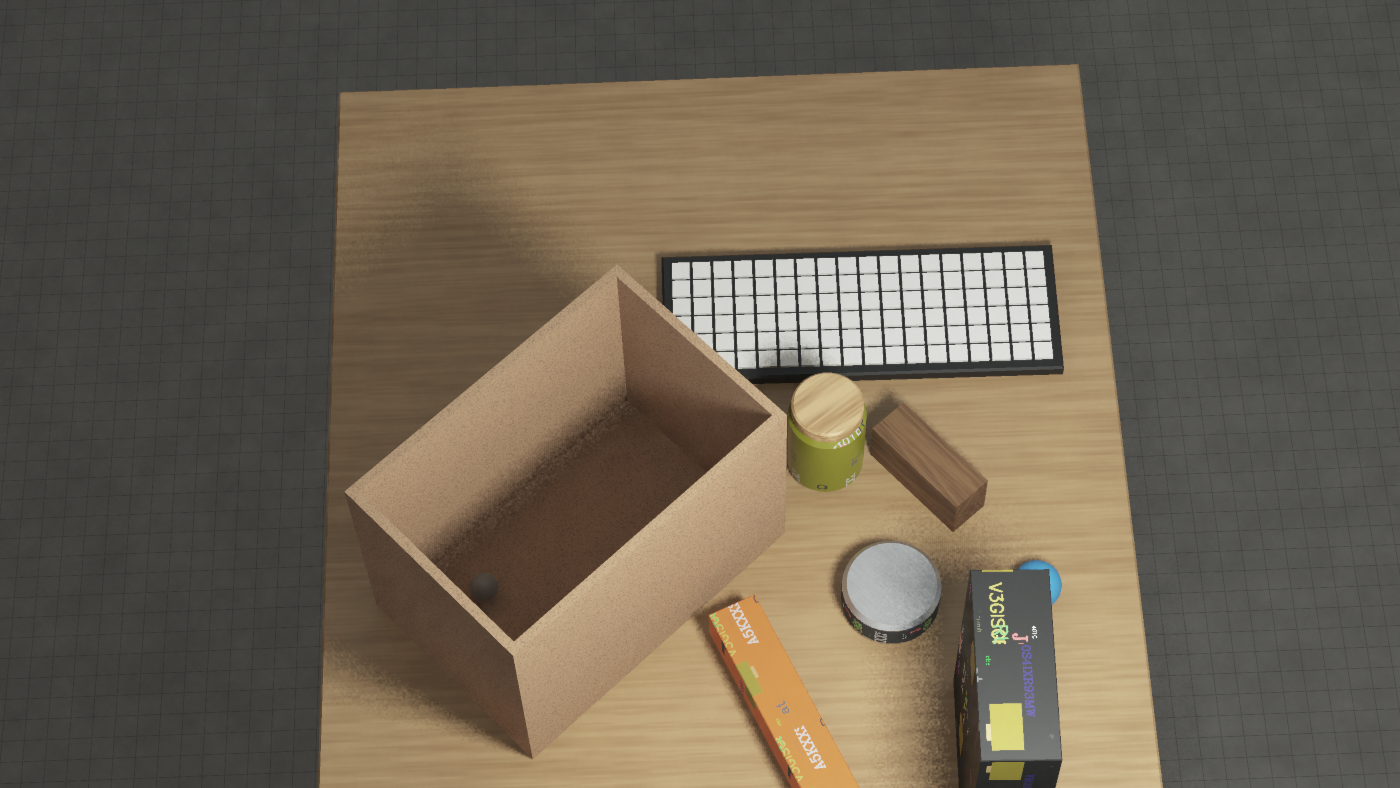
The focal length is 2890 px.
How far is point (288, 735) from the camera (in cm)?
342.5
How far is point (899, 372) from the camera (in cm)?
259.0
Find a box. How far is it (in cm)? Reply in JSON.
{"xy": [1007, 683], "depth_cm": 221.9}
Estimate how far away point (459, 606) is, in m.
2.270
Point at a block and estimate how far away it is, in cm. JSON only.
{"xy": [928, 467], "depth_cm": 250.4}
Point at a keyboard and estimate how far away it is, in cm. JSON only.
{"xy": [873, 312], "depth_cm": 261.5}
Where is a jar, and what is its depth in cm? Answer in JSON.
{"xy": [826, 432], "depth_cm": 245.5}
